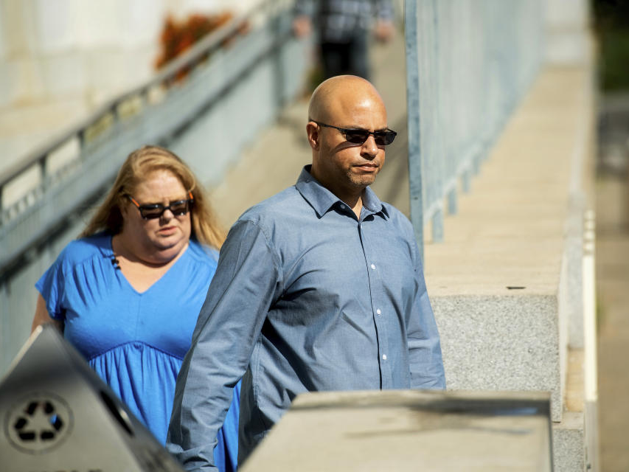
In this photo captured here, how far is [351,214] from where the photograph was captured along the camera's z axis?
18.4ft

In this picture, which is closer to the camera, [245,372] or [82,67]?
[245,372]

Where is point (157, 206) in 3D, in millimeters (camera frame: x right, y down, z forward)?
(-595, -113, 7559)

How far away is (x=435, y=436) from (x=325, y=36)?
15.0 metres

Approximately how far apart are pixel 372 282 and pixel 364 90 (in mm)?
559

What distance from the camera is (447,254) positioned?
8.84 meters

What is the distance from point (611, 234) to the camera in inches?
1403

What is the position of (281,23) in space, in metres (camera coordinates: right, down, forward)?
(-0.37, -2.39, 22.44)

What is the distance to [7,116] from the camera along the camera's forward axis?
2190 centimetres

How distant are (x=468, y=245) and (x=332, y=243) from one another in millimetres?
3858

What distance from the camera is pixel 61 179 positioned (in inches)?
585

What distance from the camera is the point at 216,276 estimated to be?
535cm

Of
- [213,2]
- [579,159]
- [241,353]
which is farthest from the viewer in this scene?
[213,2]

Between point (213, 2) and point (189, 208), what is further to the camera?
point (213, 2)

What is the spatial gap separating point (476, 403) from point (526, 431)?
44cm

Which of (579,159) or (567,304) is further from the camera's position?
(579,159)

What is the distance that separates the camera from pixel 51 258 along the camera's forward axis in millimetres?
14124

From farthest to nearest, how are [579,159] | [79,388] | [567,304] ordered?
[579,159] → [567,304] → [79,388]

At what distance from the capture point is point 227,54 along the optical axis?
2048 centimetres

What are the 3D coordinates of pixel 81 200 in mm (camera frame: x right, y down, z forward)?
(-1787, -274, 15303)

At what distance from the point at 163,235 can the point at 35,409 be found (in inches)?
146

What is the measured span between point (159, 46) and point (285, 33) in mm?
4913

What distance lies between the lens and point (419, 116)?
7946mm
